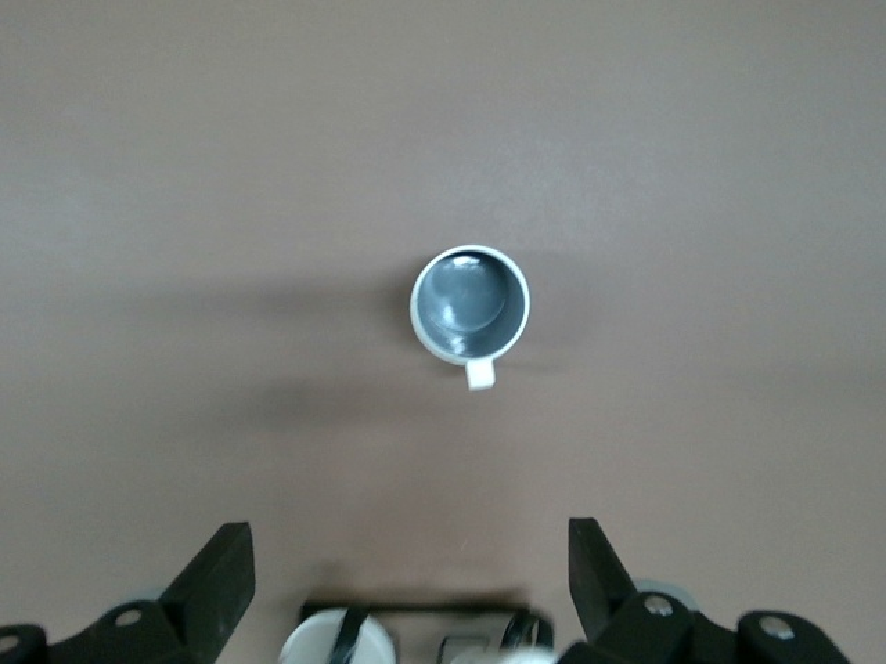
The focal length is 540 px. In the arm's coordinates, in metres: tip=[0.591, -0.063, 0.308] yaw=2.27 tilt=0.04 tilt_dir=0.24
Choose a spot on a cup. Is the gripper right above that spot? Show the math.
Cup: at (468, 303)
Going straight down, the gripper lands at: (437, 348)
Gap right in the image ≈ 0.027 m
Gap up in the image ≈ 0.040 m
Image right, in the arm's axes = (cos(yaw), sin(yaw)) = (cos(2.27), sin(2.27)) = (-0.644, 0.765)
Image up, in the arm's axes = (-sin(yaw), cos(yaw)) = (-0.765, -0.644)
Move = gap right · image right + gap up · image up = 0.027 · (-0.644, 0.765) + 0.040 · (-0.765, -0.644) = (-0.048, -0.005) m
New position = tip + move = (0.591, -0.063) + (-0.048, -0.005) = (0.543, -0.068) m
Length of the move = √((-0.048)² + (-0.005)²) = 0.048 m
Lined up (within 0.02 m)? 0.048 ≥ 0.02, so no
